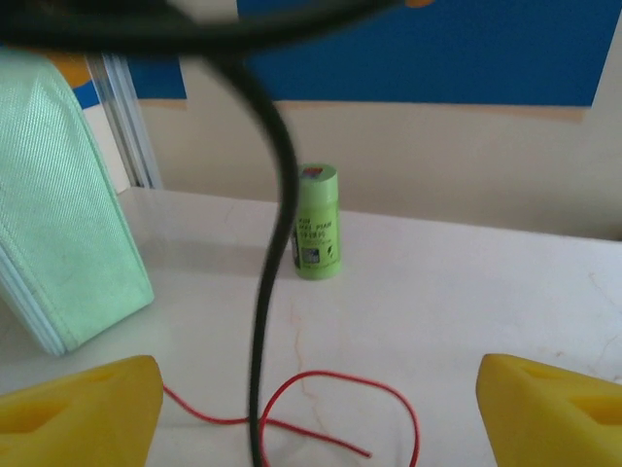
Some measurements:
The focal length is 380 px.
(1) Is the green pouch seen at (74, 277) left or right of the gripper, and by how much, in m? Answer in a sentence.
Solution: Lining my fingers up with the green pouch seen at (74, 277) takes a sideways move of 0.183 m left.
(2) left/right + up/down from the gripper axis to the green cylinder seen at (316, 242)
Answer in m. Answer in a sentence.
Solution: The sideways and vertical offset from the gripper's axis to the green cylinder seen at (316, 242) is 0.001 m right and 0.095 m down.
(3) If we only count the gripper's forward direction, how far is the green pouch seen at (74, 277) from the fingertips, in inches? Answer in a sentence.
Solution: The axial distance from the jaws to the green pouch seen at (74, 277) is 6.8 in.
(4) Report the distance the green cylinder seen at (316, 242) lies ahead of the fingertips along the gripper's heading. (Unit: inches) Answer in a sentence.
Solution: Moving straight along its axis, the tool tip reaches the level of the green cylinder seen at (316, 242) after 10.1 in.
